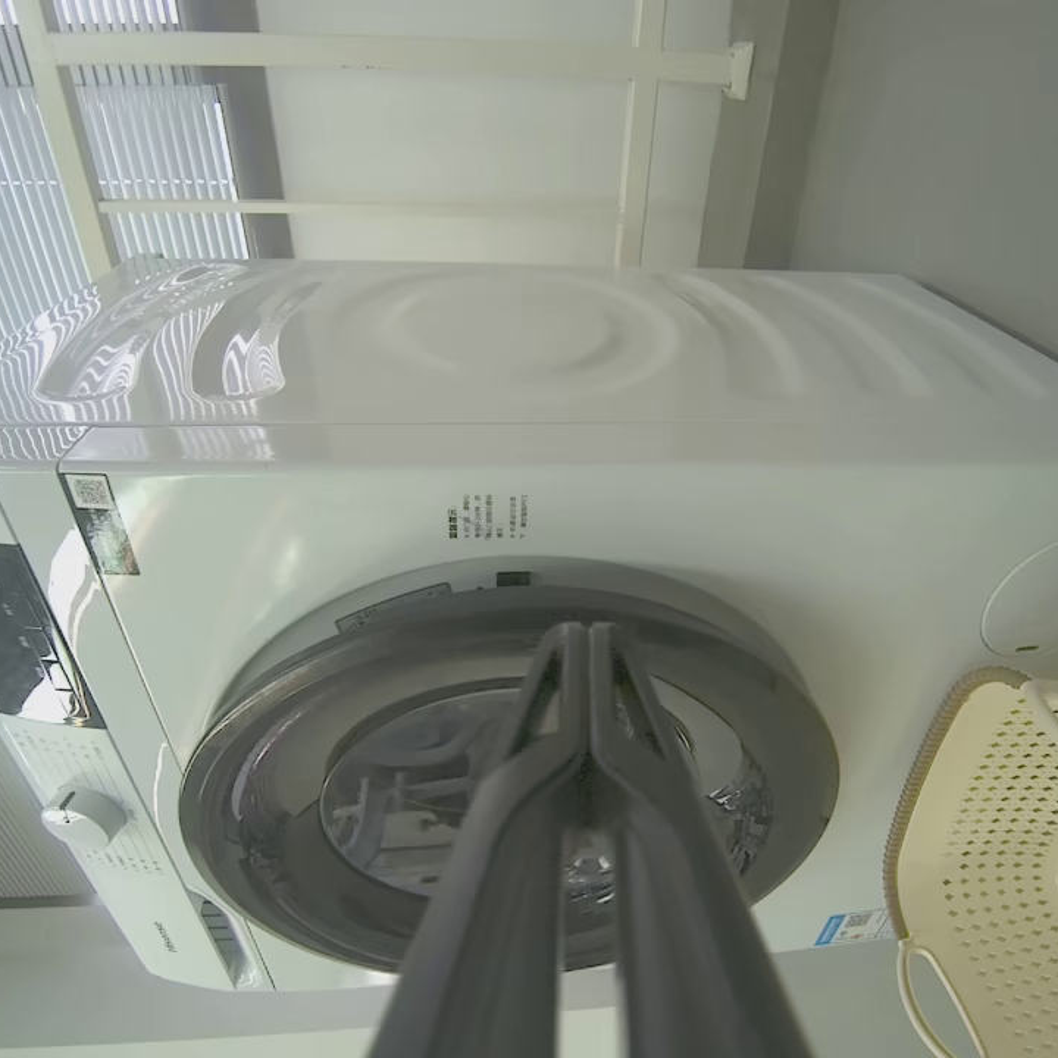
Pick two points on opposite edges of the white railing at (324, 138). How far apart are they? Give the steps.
Physical span ≈ 86.8 cm
Opposite edges: (49, 138), (653, 138)
Apparent span = 653 − 49 = 604 px
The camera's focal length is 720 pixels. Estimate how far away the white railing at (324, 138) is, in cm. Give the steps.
Distance = focal length × physical span ÷ apparent span = 720 × 86.8 ÷ 604 = 103.5 cm
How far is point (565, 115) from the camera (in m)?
1.125
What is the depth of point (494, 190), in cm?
117.7
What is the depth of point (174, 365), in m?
0.511
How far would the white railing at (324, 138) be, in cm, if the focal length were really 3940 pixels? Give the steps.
Distance = focal length × physical span ÷ apparent span = 3940 × 86.8 ÷ 604 = 566.2 cm
